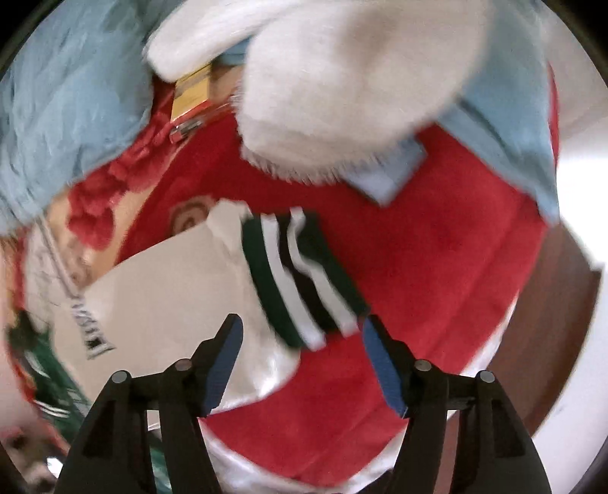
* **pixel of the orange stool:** Orange stool not visible.
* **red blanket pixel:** (436,266)
